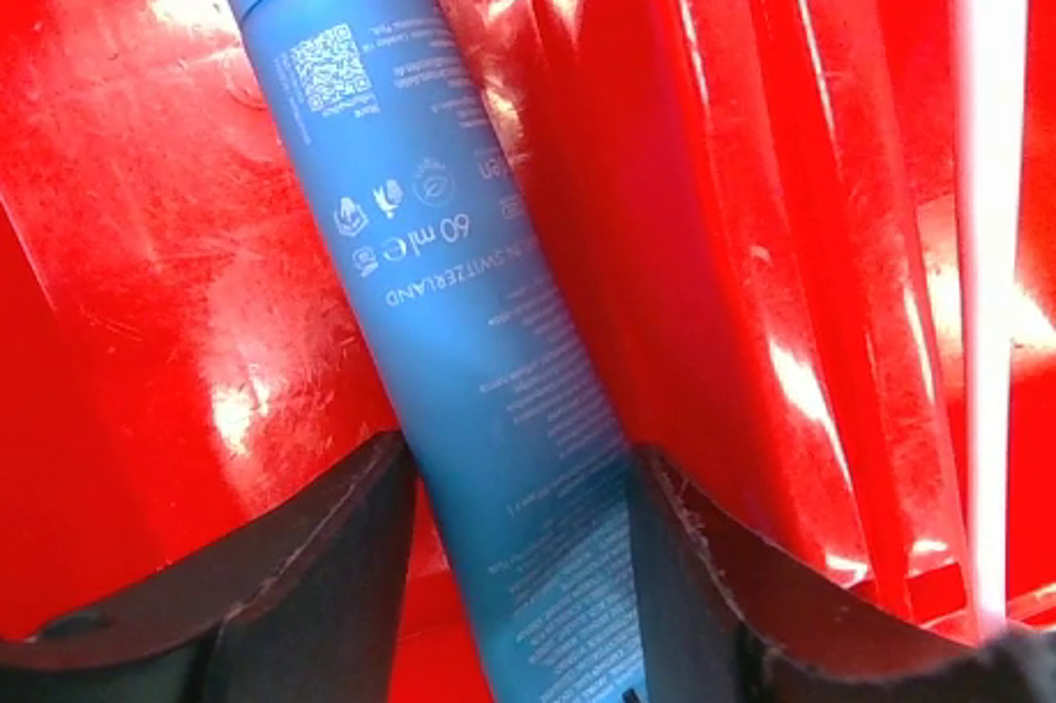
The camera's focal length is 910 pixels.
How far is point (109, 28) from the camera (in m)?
0.147
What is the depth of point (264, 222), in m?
0.160
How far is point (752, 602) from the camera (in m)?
0.081
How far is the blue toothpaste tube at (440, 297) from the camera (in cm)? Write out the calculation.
True size ≈ 2.8 cm
Edge pixels: (362, 328), (543, 258)
Size in pixels = √((543 − 362)² + (328 − 258)²) = 194 px
Distance = focal length × true size ÷ size in pixels = 910 × 2.8 ÷ 194 = 13.1 cm
